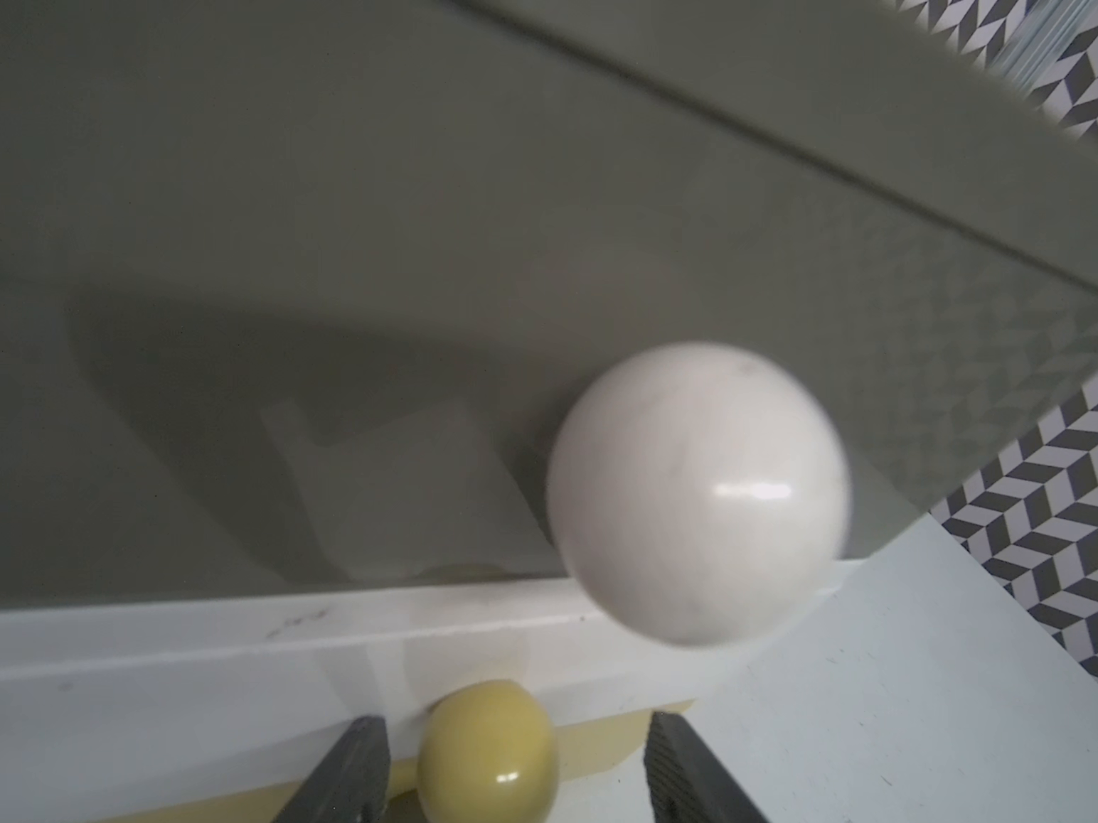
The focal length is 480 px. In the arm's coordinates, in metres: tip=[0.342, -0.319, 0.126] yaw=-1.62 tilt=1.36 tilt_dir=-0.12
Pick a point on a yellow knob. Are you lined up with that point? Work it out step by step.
Yellow knob: pixel (488, 765)
Where the gripper would land if it went straight down: (494, 726)
Error right in the picture ≈ -0.001 m
Error up in the picture ≈ -0.006 m
Picture right, in the arm's axes = (cos(yaw), sin(yaw)) = (cos(-1.62), sin(-1.62)) = (-0.049, -0.999)
Picture up, in the arm's axes = (-sin(yaw), cos(yaw)) = (0.999, -0.049)
Move = error right · picture right + error up · picture up = -0.001 · (-0.049, -0.999) + (-0.006) · (0.999, -0.049) = (-0.006, 0.001) m
New position = tip + move = (0.342, -0.319) + (-0.006, 0.001) = (0.336, -0.318) m
Distance to move = √((-0.006)² + 0.001²) = 0.006 m
Lined up (within 0.02 m)? 0.006 < 0.02, so yes
